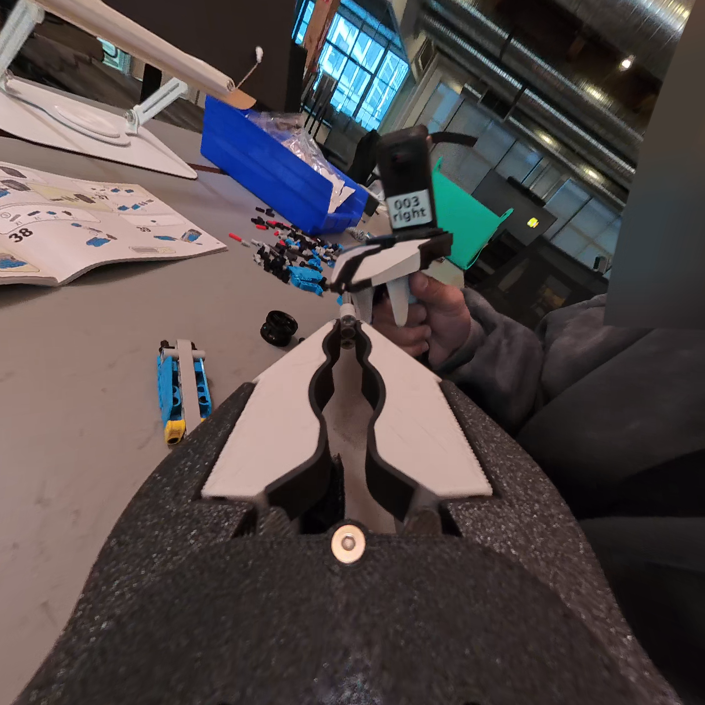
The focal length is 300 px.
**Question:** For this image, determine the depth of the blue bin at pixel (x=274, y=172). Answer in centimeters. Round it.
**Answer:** 52

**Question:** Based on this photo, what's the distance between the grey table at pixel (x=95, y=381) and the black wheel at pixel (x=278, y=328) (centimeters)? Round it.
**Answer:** 13

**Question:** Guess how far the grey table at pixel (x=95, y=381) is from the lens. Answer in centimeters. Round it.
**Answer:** 17

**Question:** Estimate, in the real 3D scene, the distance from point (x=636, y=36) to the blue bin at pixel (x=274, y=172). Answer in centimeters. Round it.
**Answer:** 383

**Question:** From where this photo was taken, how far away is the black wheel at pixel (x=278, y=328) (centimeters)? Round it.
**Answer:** 27

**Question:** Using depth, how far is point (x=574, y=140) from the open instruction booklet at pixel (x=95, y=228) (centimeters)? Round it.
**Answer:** 650

